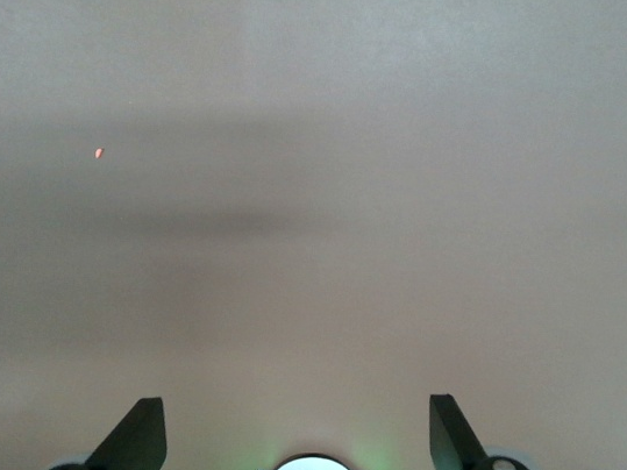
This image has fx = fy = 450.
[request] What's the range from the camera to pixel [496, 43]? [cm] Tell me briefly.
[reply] It's about 50.0cm away.
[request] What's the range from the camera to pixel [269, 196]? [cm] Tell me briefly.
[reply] Around 57.4cm.
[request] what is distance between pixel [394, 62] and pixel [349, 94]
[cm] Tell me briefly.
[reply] Around 6.3cm.
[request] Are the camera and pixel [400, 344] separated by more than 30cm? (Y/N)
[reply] Y
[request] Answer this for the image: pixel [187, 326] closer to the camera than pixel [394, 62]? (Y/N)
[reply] N
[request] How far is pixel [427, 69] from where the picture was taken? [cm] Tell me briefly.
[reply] 51.3cm, roughly.
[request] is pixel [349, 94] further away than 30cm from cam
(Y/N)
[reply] Y
